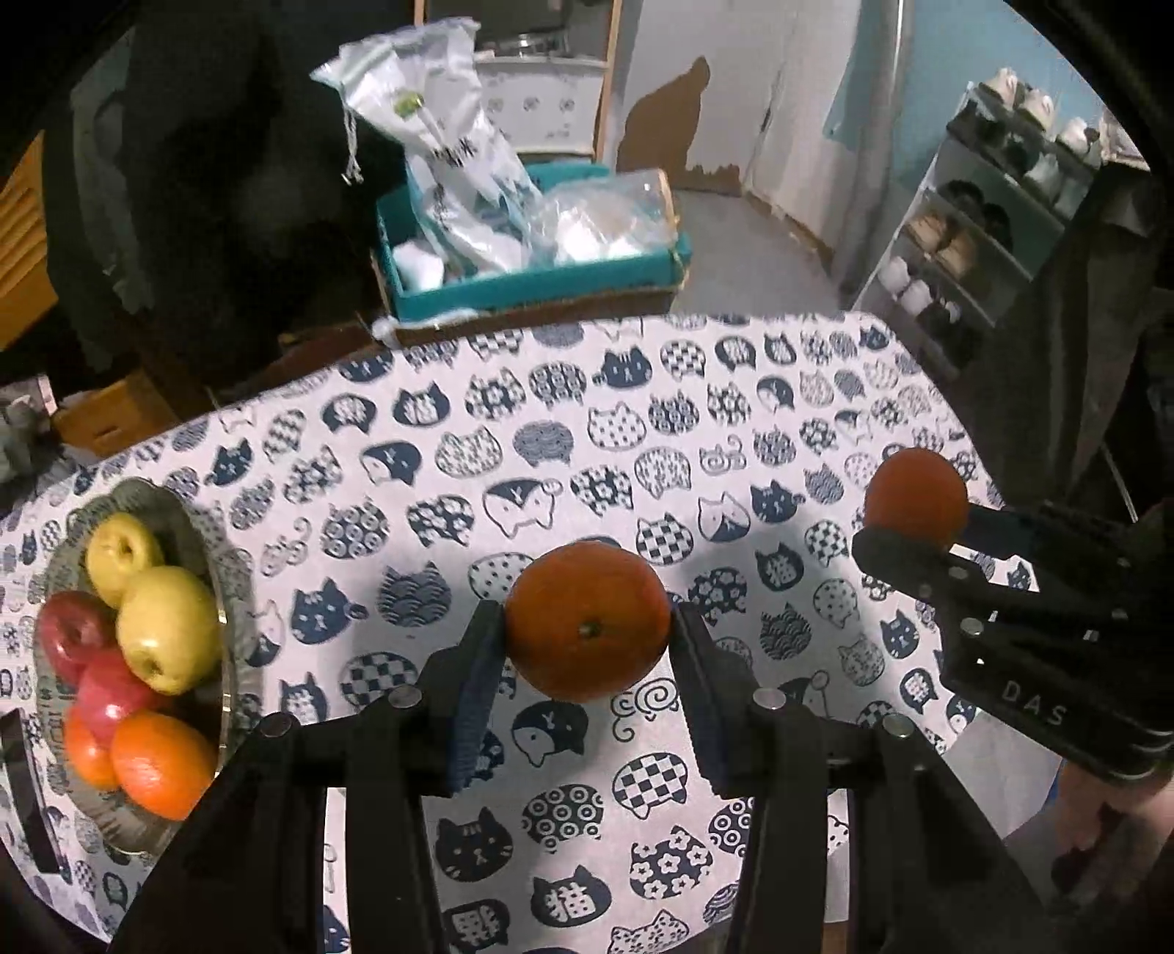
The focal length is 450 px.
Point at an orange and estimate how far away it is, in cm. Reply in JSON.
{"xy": [588, 607], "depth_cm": 10.2}
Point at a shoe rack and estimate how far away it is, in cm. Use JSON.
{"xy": [927, 289], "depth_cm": 80.1}
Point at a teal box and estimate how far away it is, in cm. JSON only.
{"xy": [658, 269], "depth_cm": 47.8}
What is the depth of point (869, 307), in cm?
100.6
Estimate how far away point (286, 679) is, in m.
0.188
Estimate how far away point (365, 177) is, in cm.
39.3
